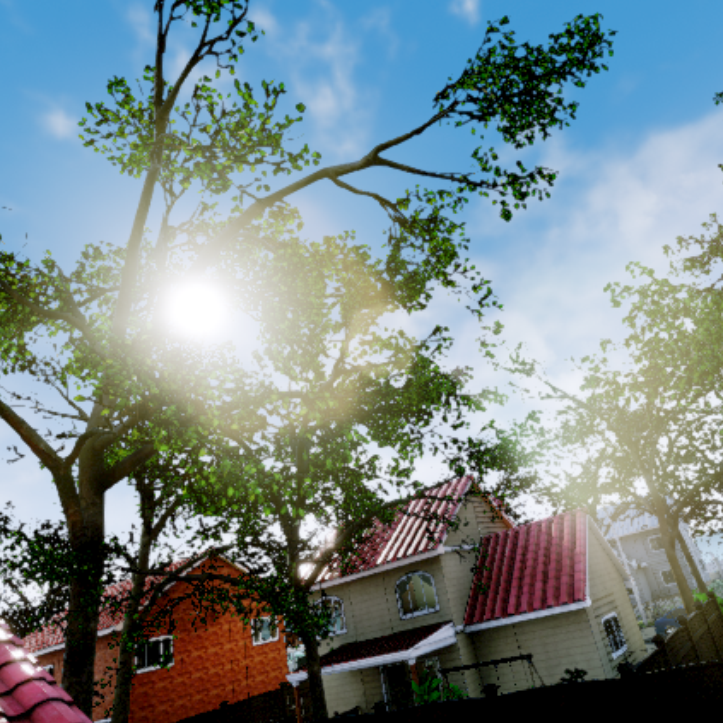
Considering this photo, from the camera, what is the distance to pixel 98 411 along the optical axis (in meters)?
18.0

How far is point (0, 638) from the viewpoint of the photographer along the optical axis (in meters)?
7.53

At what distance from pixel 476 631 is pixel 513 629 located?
168 centimetres

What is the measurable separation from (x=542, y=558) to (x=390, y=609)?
6806 millimetres

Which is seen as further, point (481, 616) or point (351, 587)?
point (351, 587)

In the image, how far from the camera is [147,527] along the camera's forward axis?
28536 millimetres

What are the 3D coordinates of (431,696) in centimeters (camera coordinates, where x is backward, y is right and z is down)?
(-1783, 240, 1087)

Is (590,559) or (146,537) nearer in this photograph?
(590,559)

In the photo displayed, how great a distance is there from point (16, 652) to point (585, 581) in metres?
18.2

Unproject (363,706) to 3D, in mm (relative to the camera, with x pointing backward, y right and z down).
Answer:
(-23315, 260, 14392)

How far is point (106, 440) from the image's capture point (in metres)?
17.3

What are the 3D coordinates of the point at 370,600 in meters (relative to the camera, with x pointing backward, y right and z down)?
(-24.27, 0.56, 10.45)

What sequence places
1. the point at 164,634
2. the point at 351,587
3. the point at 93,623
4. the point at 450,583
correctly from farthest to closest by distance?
the point at 164,634
the point at 351,587
the point at 450,583
the point at 93,623

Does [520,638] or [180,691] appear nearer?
[520,638]

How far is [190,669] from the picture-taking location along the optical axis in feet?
99.1

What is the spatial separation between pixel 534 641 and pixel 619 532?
36.2m

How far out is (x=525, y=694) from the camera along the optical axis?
1105 centimetres

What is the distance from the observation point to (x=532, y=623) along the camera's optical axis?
2049 centimetres

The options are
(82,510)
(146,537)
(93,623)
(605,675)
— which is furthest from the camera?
(146,537)

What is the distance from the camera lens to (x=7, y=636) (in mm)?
7670

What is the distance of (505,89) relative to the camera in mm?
18315

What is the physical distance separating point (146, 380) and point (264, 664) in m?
26.6

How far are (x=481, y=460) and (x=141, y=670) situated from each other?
853 inches
